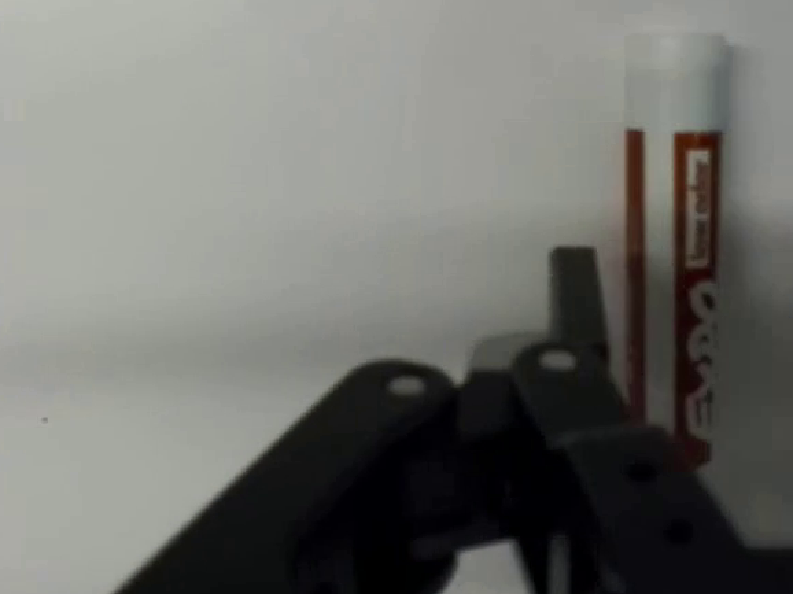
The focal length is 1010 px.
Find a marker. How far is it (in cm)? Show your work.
Location: (677, 62)
Endpoints: (627, 250), (718, 250)
Apparent size = 718 - 627 = 91 px
Actual size ≈ 1.7 cm
Distance = focal length * actual size / apparent size = 1010 * 1.7 / 91 = 18.9 cm
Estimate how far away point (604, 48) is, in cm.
19.4
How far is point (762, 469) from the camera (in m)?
0.211
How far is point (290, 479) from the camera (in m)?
0.102
